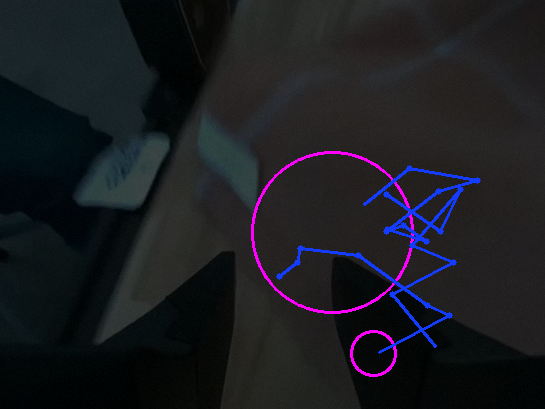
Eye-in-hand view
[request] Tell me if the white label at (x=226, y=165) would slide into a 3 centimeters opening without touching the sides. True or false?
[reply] True.
